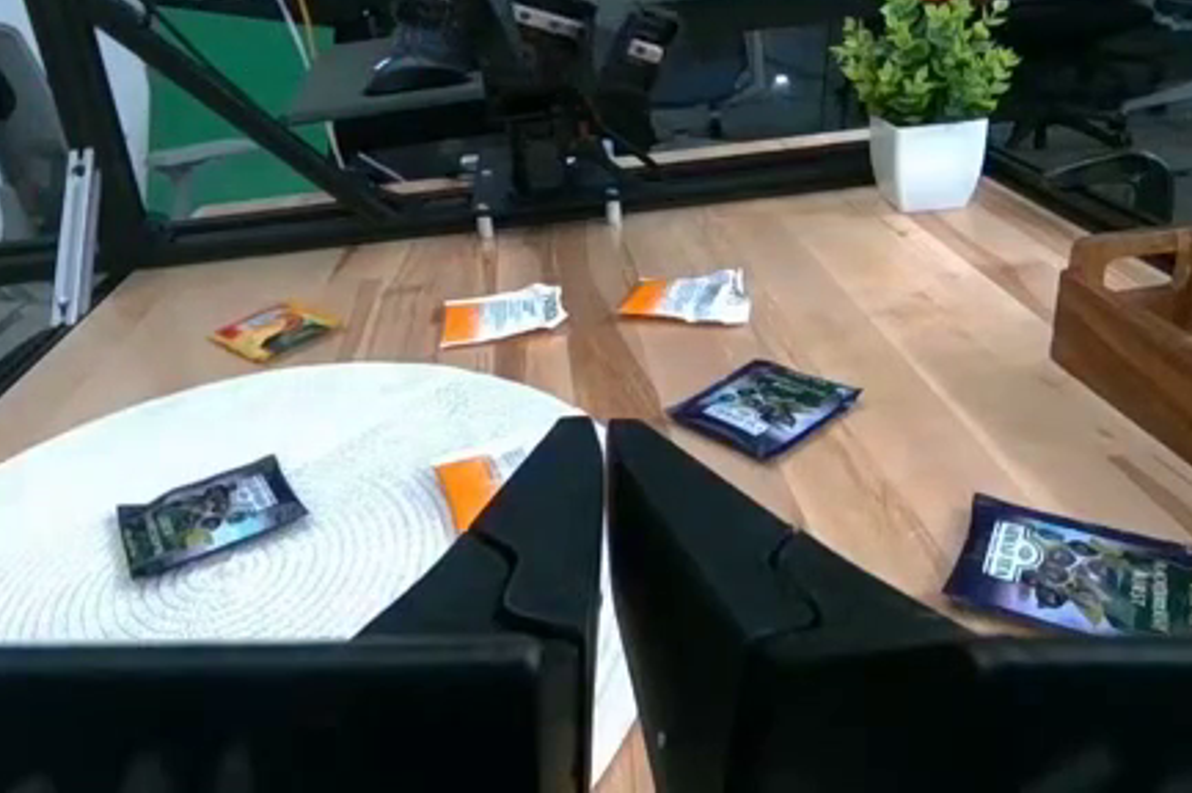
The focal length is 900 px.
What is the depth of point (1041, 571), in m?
0.312
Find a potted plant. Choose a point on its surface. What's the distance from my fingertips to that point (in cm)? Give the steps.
Where the fingertips would meet: pixel (616, 450), depth ~ 10.9 cm
Potted plant: pixel (926, 67), depth ~ 62.4 cm
Forward = object depth - fingertip depth = 62.4 - 10.9 = 51.5 cm
Right of the fingertips ~ 26.8 cm
Down from the fingertips ~ -18.1 cm
Straight-line distance = sqrt(forward**2 + right**2 + down**2) = sqrt(51.5**2 + 26.8**2 + (-18.1)**2) = 60.8 cm
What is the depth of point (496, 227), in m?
0.747
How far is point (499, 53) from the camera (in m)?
0.540
